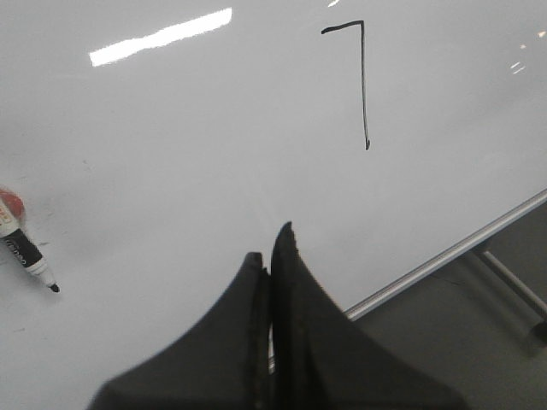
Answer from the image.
Say which is nearer to the lens: the marker near (26, 251) or the spot at (191, 126). Return JSON.
=> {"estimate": "marker near (26, 251)"}
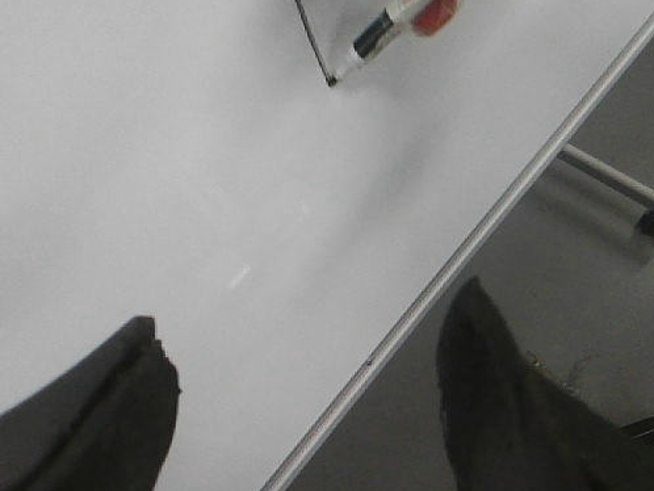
Say which is nearer to the lens: the marker near (403, 16) or the stand leg near (628, 189). Return JSON.
=> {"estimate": "marker"}
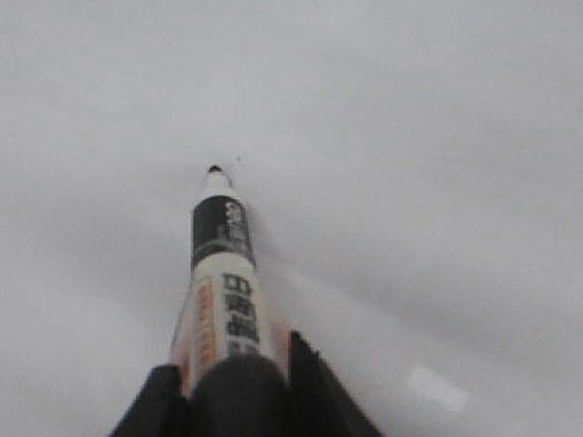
Say which is nearer to the lens: the marker near (227, 278) or the spot at (361, 254). Return JSON.
=> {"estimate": "marker near (227, 278)"}
